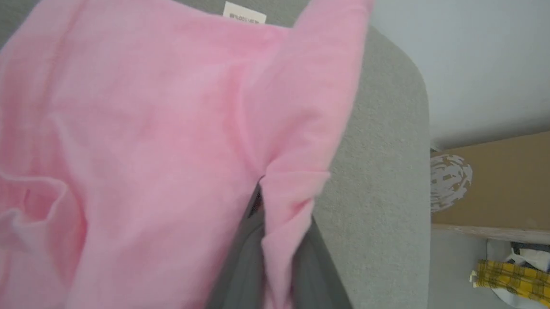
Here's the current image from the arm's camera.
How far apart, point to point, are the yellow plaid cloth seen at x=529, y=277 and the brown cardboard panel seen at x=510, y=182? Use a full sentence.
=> The yellow plaid cloth seen at x=529, y=277 and the brown cardboard panel seen at x=510, y=182 are 52.9 centimeters apart.
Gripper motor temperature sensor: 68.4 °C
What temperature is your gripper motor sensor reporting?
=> My gripper motor sensor is reporting 68.4 °C.
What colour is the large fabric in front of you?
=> Pink
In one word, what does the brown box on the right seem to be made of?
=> Cardboard
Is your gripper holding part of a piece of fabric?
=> Yes, it is.
